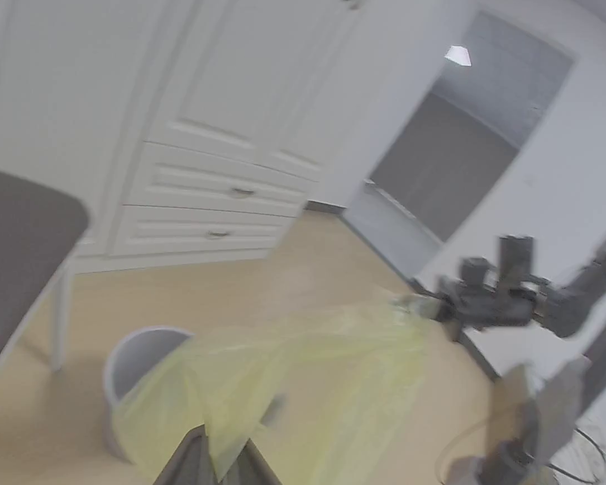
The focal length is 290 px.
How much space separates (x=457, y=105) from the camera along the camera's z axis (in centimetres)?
574.3

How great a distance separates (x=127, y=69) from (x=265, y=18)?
342mm

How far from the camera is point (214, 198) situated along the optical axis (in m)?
0.888

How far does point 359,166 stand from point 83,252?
2382 millimetres

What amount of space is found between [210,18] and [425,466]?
153.5 centimetres

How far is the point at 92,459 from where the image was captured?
0.361 metres

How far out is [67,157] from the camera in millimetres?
474

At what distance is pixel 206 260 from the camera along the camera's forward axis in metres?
1.089

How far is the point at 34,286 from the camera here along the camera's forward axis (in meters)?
0.193

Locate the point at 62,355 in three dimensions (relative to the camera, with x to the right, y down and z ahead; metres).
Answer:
(-0.489, 0.231, 0.431)

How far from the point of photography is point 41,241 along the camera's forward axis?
0.228 metres

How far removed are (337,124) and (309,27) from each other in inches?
15.91

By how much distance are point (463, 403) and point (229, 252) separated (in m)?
1.572

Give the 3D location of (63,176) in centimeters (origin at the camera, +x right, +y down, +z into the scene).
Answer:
(-51.0, -16.6, 49.2)

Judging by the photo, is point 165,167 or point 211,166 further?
point 211,166

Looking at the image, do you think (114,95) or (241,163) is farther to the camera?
(241,163)

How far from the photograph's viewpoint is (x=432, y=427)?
1145 mm

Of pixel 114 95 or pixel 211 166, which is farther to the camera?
pixel 211 166

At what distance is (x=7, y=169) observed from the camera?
381mm

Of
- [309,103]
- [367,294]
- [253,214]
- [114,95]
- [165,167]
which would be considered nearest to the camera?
[114,95]

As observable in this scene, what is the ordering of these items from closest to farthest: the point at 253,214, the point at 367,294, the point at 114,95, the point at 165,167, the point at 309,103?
1. the point at 114,95
2. the point at 165,167
3. the point at 309,103
4. the point at 253,214
5. the point at 367,294

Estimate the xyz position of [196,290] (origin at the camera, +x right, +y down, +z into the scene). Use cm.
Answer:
(-36.9, 16.5, 95.5)

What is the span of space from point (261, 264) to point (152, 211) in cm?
68.4
